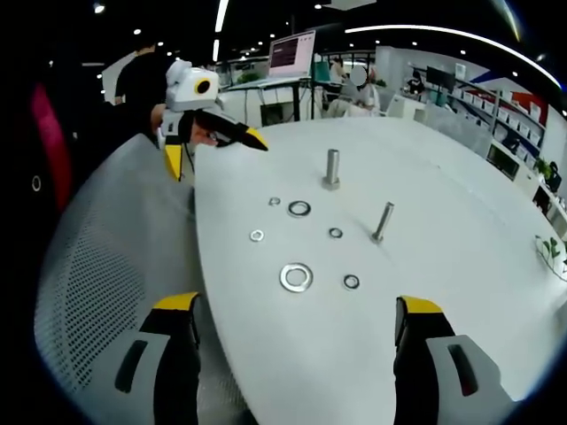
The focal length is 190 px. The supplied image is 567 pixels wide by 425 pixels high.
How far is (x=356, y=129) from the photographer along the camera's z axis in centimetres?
58.8

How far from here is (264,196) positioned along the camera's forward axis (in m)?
0.31

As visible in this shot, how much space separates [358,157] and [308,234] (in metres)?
0.27

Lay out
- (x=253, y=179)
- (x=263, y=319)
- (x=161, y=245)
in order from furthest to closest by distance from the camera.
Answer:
(x=253, y=179)
(x=161, y=245)
(x=263, y=319)

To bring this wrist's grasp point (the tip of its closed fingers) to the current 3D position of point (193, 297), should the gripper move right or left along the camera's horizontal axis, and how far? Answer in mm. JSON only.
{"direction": "left", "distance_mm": 60}

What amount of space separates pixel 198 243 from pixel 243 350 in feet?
0.51

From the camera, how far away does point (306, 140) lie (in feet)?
1.64

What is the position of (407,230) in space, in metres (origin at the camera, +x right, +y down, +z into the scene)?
(0.171, 0.020, 0.235)

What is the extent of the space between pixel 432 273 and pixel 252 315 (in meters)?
0.22

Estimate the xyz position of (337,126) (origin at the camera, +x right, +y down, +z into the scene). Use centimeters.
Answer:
(16.8, -32.7, 61.0)

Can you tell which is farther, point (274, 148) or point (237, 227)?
point (274, 148)

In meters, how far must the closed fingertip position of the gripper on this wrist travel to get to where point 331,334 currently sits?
0.06

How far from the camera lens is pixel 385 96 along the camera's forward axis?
6.944 ft

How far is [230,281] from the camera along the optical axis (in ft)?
0.64

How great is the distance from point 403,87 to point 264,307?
4.25m

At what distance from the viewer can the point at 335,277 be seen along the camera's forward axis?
19.3 cm

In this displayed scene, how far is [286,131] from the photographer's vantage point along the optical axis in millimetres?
568

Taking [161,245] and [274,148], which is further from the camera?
[274,148]

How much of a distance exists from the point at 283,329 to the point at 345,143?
470mm

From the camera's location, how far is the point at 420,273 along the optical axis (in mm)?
183

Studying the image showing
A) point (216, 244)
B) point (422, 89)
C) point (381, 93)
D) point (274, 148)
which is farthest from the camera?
point (422, 89)

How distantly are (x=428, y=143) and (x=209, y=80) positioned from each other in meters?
0.73

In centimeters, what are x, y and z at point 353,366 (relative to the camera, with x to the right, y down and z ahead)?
(5.6, 13.3, 12.1)

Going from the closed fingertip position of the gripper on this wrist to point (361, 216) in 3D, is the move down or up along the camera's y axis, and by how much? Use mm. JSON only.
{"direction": "up", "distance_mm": 62}

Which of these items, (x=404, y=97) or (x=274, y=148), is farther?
(x=404, y=97)

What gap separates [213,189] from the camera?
332 mm

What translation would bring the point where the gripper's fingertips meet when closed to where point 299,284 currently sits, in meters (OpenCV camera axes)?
(0.006, 0.010, 0.064)
